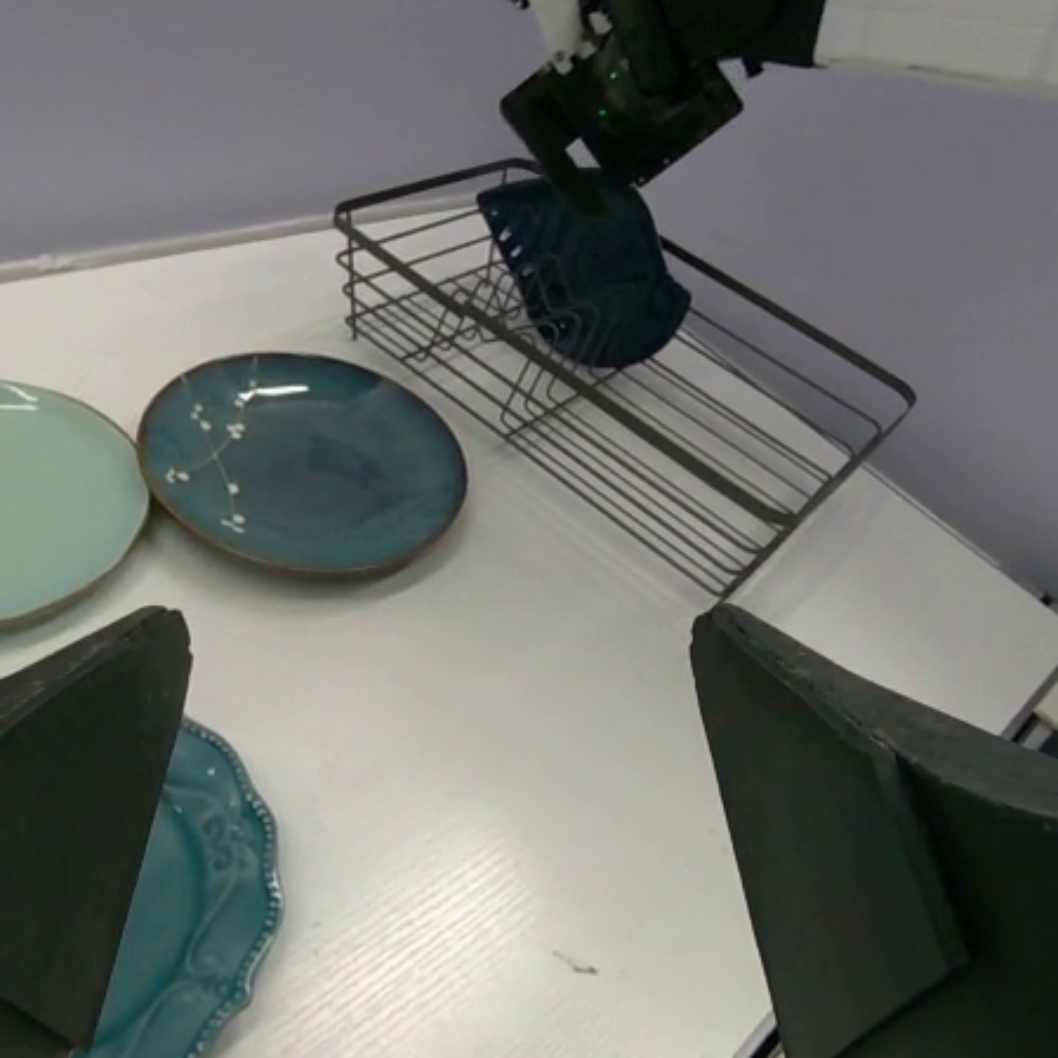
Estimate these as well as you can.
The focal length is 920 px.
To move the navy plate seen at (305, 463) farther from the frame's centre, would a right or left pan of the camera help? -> right
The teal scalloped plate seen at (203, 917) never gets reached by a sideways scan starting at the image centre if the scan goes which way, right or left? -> right
